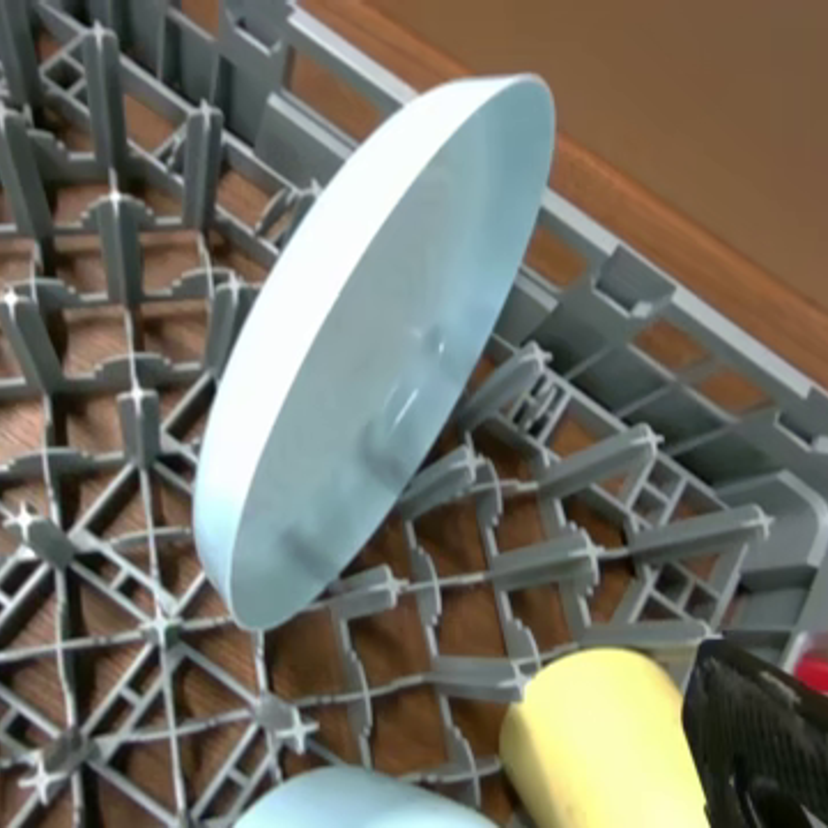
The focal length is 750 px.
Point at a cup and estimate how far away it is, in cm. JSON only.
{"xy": [606, 737], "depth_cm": 24.9}
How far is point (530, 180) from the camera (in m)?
0.25
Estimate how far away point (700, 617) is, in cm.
34.7
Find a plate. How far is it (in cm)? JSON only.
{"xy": [376, 346], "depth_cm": 27.8}
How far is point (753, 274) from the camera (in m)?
0.44
